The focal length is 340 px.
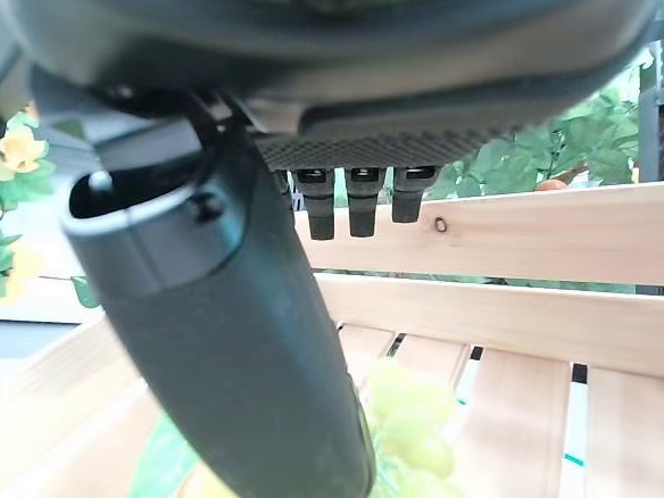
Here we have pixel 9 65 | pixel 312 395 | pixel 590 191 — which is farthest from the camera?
pixel 590 191

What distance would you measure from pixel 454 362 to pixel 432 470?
13.9cm

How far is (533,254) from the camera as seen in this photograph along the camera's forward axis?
0.760 ft

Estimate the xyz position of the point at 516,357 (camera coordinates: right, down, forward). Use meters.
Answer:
(0.132, 0.078, 0.245)

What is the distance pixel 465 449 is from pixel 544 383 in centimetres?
7.5

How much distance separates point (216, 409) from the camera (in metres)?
0.062

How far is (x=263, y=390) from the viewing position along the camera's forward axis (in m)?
0.062

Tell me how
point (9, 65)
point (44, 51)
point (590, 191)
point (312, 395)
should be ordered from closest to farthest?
point (44, 51) < point (312, 395) < point (9, 65) < point (590, 191)

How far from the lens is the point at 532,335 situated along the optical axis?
24.2 cm

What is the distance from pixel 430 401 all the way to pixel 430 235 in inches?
5.36

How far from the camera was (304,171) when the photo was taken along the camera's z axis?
0.399 ft

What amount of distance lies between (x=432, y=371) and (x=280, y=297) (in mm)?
219

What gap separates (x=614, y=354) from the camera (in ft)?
0.718

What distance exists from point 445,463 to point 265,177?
0.426 ft

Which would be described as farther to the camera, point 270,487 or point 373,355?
point 373,355

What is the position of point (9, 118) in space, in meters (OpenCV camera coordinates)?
(-0.172, -0.069, 0.178)

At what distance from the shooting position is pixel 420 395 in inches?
6.39

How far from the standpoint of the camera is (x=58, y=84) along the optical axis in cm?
4.9

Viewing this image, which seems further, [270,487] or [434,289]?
[434,289]

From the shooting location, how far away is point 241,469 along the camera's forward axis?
0.068 m

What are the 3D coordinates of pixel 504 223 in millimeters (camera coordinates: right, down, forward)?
(117, -17, 236)

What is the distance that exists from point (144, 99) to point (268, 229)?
26mm
